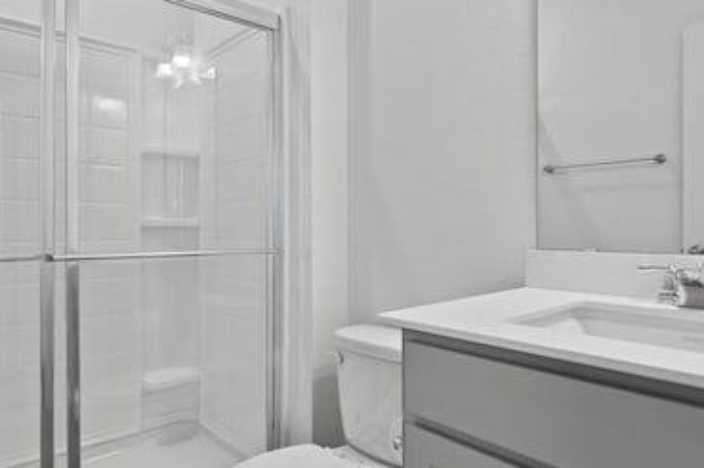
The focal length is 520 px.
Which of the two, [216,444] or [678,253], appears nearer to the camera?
[678,253]

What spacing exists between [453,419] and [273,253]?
121cm

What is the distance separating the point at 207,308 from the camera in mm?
2160

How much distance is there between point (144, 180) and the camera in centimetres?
194

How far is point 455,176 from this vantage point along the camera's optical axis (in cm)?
167

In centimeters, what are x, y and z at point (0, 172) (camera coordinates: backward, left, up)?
(-175, 117, 21)

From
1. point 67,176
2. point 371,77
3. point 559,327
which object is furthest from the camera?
point 371,77

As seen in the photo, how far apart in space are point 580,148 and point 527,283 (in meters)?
0.40

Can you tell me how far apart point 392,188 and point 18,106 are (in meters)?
1.28

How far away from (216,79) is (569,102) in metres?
1.31

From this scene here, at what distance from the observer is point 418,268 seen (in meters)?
1.79

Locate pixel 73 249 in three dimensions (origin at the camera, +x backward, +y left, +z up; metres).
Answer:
(-1.58, 0.84, -0.04)

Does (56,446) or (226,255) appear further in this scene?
(226,255)

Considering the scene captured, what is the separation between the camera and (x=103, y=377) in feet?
6.72

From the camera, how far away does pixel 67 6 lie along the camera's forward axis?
1562 millimetres

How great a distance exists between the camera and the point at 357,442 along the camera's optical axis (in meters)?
1.62

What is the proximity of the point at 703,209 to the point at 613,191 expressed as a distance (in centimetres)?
21

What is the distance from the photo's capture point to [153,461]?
2.06 metres

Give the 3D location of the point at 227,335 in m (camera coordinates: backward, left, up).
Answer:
(-2.14, 0.51, -0.41)

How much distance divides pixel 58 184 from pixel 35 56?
49 cm

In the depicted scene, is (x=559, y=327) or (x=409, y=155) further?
(x=409, y=155)

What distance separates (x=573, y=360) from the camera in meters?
0.77

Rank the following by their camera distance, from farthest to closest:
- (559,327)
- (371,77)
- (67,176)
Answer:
(371,77) > (67,176) > (559,327)
